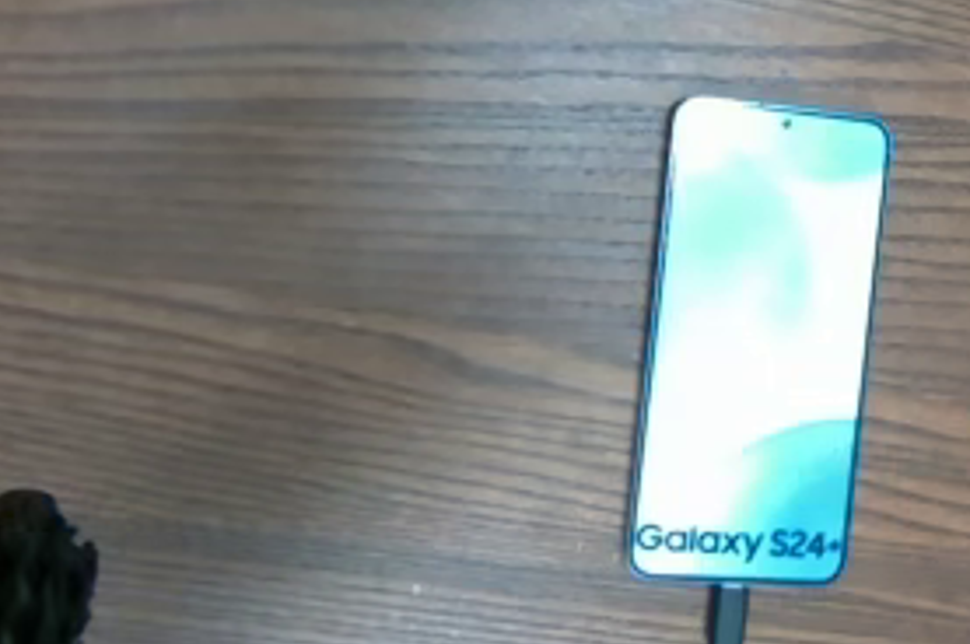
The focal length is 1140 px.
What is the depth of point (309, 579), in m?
0.358
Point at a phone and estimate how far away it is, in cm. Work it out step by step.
Location: (775, 190)
Edges: (734, 578), (784, 105)
Size in the image = sqrt((784 - 734)**2 + (578 - 105)**2) = 476 px
Actual size ~ 15.7 cm
Depth = focal length * actual size / size in the image = 1140 * 15.7 / 476 = 37.6 cm
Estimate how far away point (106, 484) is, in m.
0.346
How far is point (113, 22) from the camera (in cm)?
34.5
